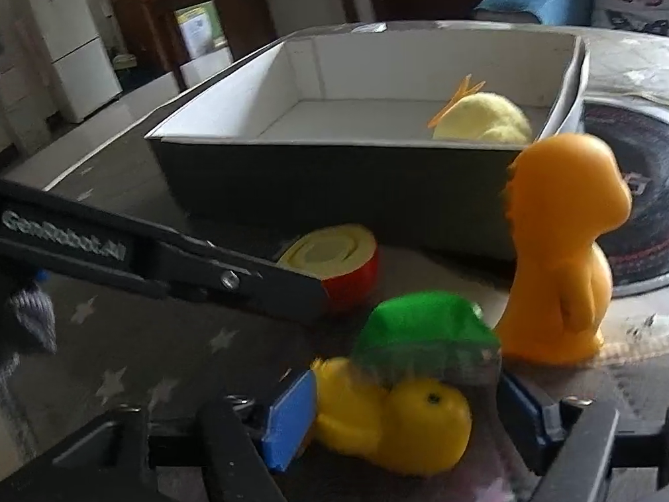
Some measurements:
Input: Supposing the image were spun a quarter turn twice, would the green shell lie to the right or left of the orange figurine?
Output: Right.
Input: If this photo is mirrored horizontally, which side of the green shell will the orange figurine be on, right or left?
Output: Left.
